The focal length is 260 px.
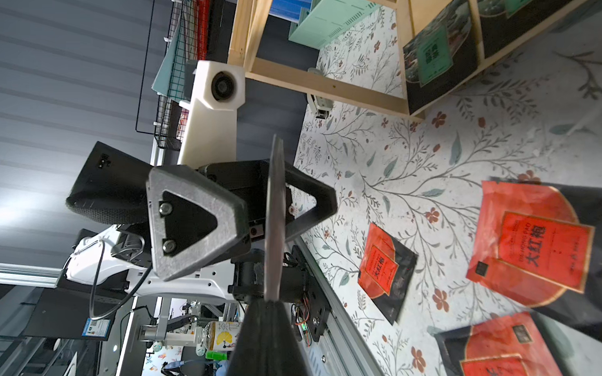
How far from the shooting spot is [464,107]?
0.899 ft

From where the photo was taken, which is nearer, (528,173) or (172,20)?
(528,173)

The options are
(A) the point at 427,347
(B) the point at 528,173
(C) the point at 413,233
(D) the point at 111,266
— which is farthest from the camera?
(D) the point at 111,266

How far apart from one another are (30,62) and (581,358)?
3.127 ft

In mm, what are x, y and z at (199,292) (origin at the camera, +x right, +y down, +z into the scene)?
(-189, 178, 480)

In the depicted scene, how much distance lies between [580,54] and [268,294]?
256mm

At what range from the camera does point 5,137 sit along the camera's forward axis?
1.821 ft

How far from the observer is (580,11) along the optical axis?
0.20m

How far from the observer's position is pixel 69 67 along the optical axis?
0.56 metres

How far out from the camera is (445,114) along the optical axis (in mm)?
293

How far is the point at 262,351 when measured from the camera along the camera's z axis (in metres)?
0.07

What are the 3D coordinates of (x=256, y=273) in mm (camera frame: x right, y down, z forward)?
(-88, 147, 500)

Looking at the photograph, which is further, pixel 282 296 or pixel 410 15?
pixel 282 296

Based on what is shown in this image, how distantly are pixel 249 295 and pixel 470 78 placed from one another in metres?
0.43

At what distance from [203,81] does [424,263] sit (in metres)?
0.27

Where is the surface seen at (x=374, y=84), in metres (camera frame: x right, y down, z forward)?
(0.114, -0.155, 0.425)

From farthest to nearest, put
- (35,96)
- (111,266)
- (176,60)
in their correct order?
(35,96) → (176,60) → (111,266)

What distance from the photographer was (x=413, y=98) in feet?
0.99

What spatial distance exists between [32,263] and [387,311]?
0.88 meters

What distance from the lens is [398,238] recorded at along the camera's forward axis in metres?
0.34

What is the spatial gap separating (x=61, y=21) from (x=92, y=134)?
9.99 inches

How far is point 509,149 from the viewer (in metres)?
0.23

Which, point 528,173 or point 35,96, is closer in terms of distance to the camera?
point 528,173
